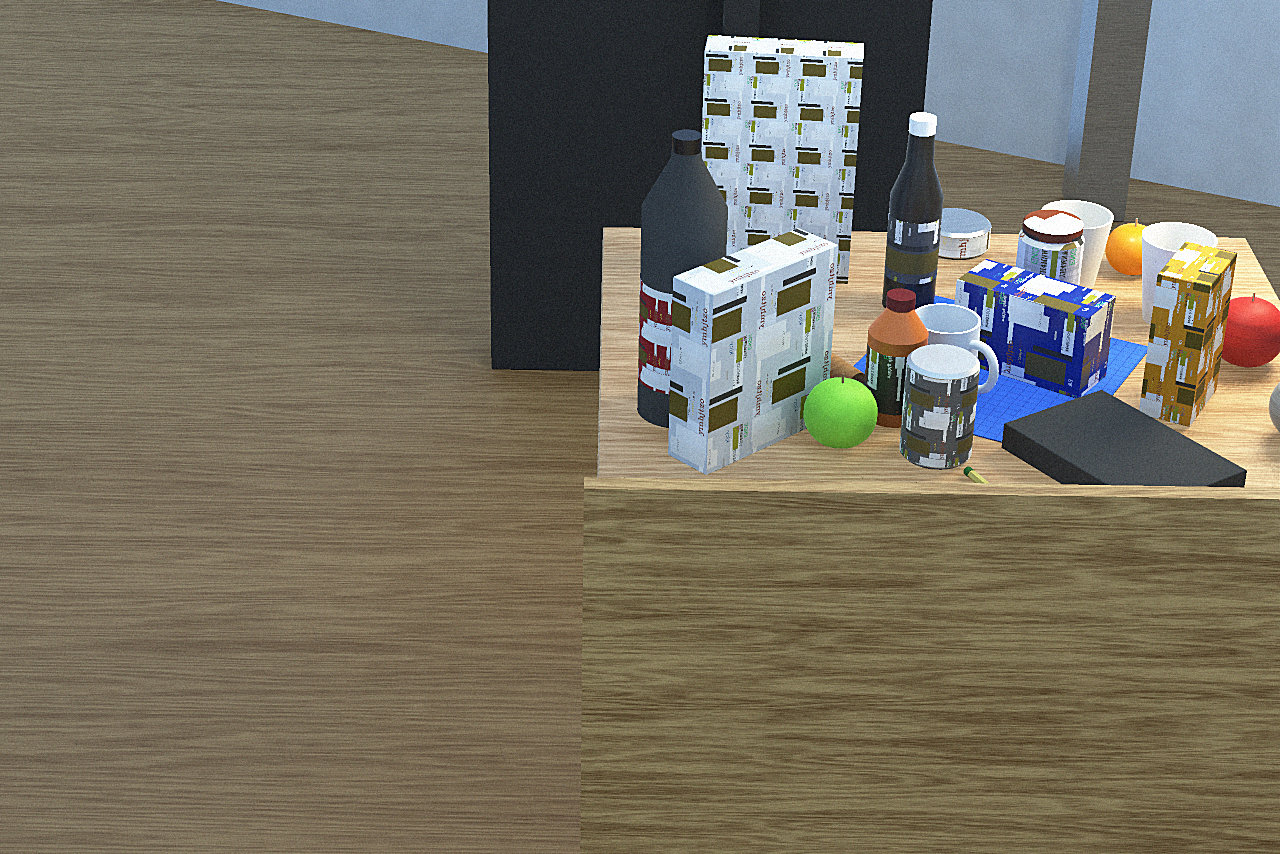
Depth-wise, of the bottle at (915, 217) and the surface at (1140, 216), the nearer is the bottle at (915, 217).
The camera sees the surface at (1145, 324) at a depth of 9.0 ft.
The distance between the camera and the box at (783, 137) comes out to 9.0 ft.
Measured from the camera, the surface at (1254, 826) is 7.4 ft away.
